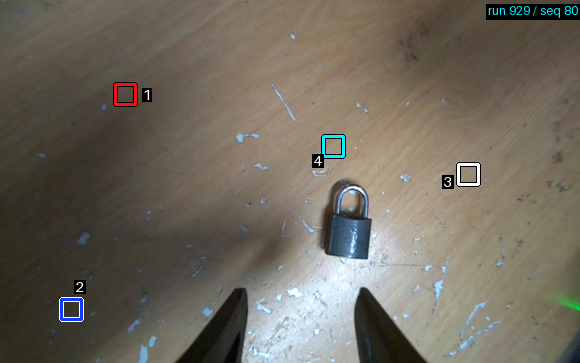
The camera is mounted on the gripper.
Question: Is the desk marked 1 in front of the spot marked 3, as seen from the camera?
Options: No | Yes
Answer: Yes

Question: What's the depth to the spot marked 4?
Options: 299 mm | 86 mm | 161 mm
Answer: 161 mm

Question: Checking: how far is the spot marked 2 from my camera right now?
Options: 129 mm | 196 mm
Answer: 129 mm

